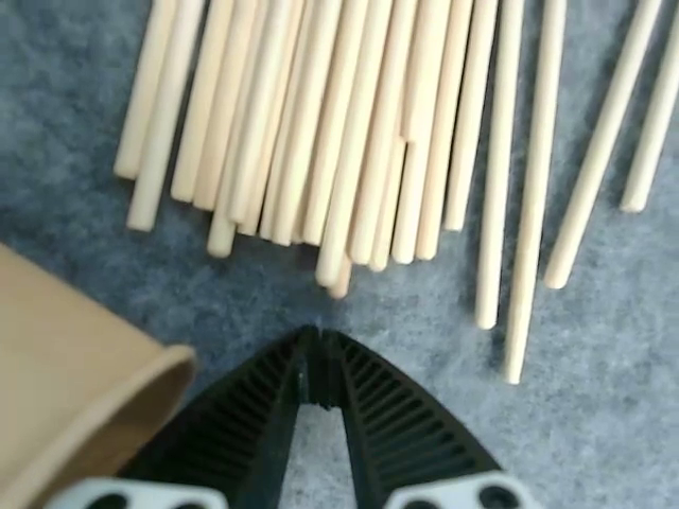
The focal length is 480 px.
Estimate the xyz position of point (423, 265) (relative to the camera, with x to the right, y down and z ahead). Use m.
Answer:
(0.023, 0.003, 0.145)

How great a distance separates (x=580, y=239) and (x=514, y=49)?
0.062 m

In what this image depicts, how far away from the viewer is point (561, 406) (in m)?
0.148

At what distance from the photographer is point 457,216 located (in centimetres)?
14.2

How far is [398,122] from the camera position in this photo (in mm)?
137

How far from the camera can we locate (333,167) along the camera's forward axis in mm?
130

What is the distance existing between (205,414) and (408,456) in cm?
4.0

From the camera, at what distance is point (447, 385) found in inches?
5.69

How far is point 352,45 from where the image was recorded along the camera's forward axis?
0.432ft

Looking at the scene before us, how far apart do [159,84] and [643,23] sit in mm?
150

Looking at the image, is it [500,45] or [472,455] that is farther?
[500,45]

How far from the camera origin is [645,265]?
0.154 m

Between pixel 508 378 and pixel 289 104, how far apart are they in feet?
0.335

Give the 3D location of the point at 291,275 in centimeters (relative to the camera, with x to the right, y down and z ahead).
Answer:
(-1.7, 0.6, 14.0)

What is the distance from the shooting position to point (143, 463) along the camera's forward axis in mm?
81

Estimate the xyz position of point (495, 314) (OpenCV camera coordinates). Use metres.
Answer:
(0.045, 0.018, 0.146)

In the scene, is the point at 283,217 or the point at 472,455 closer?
the point at 472,455

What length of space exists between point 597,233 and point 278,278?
0.102 m

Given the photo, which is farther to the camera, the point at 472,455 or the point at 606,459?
the point at 606,459

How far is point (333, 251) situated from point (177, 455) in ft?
0.205

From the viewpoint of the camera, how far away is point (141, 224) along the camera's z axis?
0.424 ft
